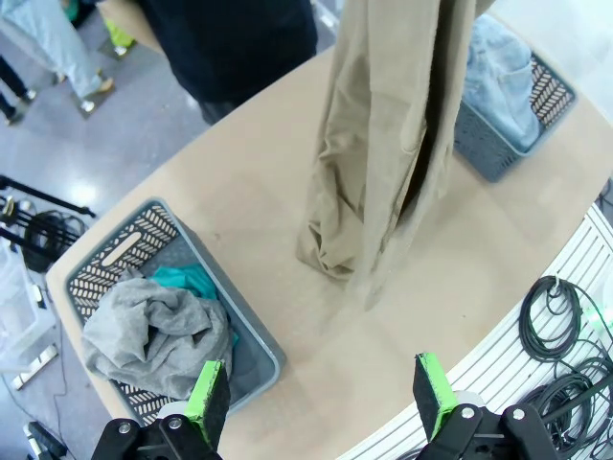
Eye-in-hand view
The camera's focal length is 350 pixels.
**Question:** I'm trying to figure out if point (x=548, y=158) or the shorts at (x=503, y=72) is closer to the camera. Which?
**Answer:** The shorts at (x=503, y=72)

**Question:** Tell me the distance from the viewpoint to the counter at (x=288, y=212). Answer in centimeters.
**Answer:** Approximately 55.7 centimetres

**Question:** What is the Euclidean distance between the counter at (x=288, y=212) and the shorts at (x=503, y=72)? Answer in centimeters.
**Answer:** Approximately 41.1 centimetres

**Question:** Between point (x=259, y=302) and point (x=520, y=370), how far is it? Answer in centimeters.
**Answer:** Approximately 56.0 centimetres

